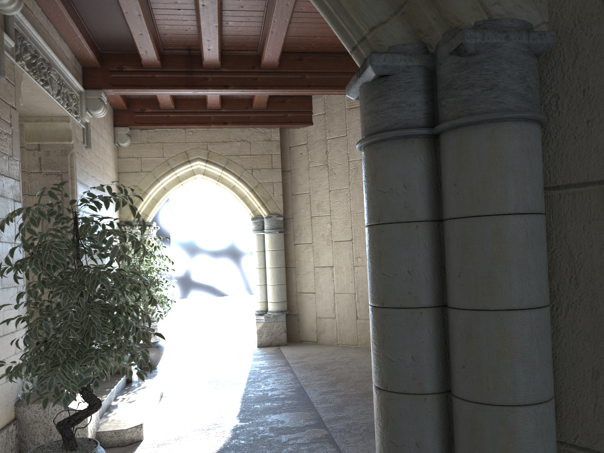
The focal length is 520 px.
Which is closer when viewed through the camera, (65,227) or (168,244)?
(65,227)

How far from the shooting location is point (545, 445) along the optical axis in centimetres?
128

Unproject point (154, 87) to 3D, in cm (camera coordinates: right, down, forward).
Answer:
(-148, -164, 525)

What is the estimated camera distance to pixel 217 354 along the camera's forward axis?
662 centimetres

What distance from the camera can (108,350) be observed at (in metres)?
2.54

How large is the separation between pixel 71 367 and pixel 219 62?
146 inches

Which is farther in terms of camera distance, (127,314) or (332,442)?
(332,442)

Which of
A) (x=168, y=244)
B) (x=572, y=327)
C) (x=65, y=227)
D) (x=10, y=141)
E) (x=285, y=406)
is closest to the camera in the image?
(x=572, y=327)

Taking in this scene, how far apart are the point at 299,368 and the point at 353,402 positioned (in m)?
1.40

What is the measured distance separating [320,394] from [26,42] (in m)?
3.48

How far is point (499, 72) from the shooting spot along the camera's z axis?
1269 millimetres

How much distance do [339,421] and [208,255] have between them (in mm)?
5435

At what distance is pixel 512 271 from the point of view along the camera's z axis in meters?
1.26

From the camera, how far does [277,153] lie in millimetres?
7061

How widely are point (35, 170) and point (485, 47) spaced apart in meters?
4.43

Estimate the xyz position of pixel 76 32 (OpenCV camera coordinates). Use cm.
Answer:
(-189, -182, 437)

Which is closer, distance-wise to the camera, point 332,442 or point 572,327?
point 572,327

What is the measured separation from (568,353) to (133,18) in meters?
4.06

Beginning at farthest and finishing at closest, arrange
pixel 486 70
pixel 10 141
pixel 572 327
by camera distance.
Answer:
pixel 10 141
pixel 572 327
pixel 486 70

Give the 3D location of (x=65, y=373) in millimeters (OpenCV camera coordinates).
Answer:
(-1089, 565, 2402)

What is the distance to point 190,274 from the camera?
869 cm

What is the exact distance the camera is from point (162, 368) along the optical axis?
5.87 m

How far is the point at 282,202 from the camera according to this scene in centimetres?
733
